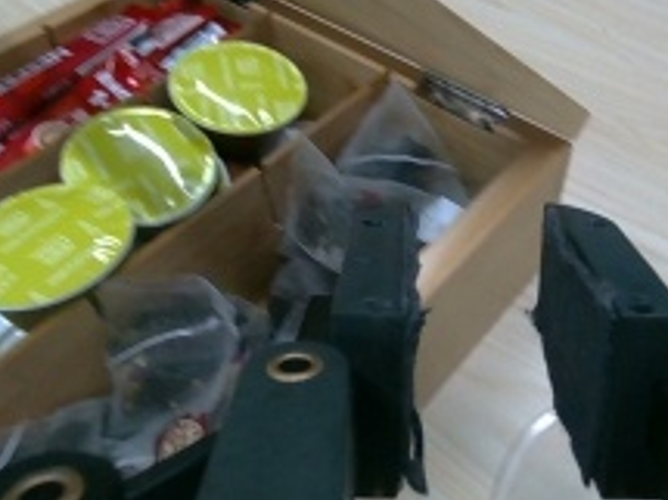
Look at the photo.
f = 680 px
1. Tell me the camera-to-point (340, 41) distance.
282 mm
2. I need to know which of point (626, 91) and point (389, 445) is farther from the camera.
point (626, 91)
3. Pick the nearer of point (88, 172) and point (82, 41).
point (88, 172)
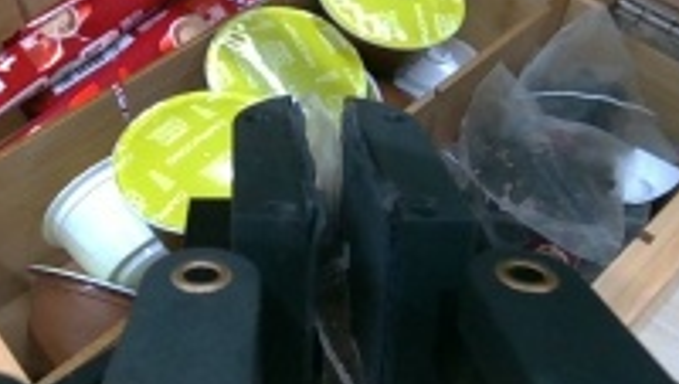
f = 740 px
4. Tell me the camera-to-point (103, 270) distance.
222 mm
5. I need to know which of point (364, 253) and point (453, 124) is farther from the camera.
point (453, 124)
